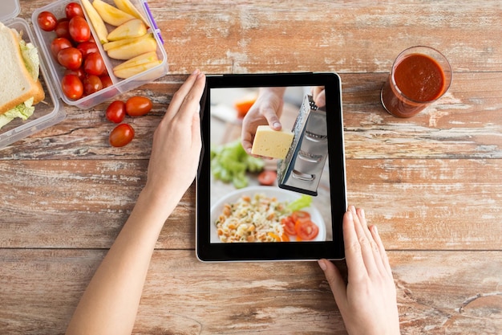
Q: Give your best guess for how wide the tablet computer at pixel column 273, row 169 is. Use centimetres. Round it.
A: 18 centimetres.
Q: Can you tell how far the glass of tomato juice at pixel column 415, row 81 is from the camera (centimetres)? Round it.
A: 75 centimetres.
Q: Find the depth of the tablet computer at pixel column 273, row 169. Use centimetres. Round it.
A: 79 centimetres.
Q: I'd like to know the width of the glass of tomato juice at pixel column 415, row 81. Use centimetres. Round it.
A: 7 centimetres.
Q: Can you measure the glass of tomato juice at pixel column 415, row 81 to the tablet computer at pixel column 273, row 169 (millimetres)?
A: 210 millimetres.
